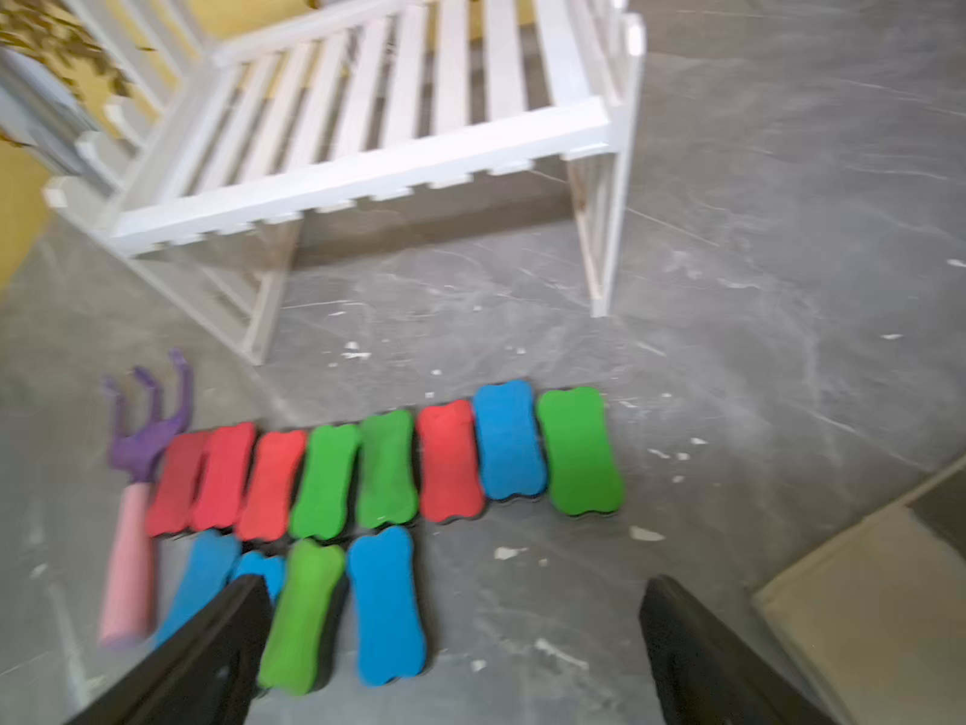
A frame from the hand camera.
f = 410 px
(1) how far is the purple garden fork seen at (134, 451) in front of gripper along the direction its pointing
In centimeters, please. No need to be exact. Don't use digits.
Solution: Twenty centimetres
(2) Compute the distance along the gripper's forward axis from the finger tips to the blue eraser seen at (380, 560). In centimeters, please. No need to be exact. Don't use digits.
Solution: Ten centimetres
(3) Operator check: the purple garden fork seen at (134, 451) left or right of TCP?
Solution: Left
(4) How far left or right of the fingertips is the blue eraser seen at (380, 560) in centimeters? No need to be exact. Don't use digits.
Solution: Left by four centimetres
